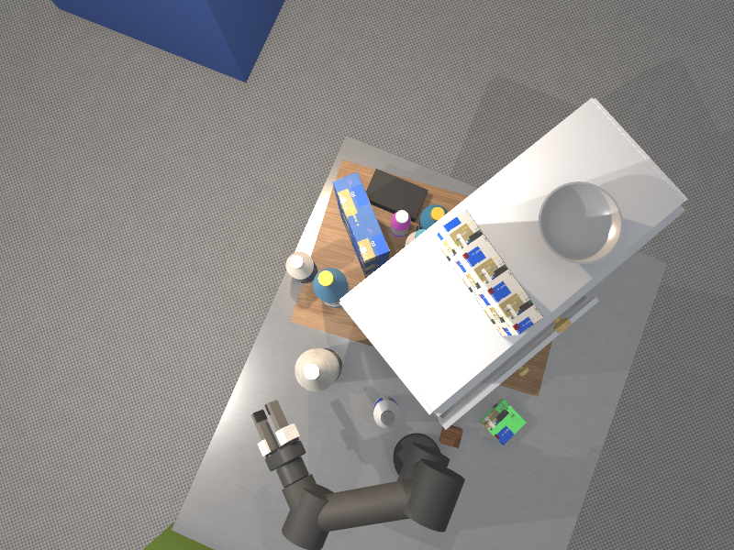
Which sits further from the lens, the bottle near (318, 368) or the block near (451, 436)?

Probably the block.

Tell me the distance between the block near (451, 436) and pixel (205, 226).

I'd say 4.3 ft.

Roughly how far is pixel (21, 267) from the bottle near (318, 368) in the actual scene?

Best guess: 5.5 ft.

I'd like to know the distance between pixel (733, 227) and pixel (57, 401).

Just about 8.8 ft.

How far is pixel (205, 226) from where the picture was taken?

About 7.0 ft from the camera.

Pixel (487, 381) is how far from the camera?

About 4.1 ft from the camera.

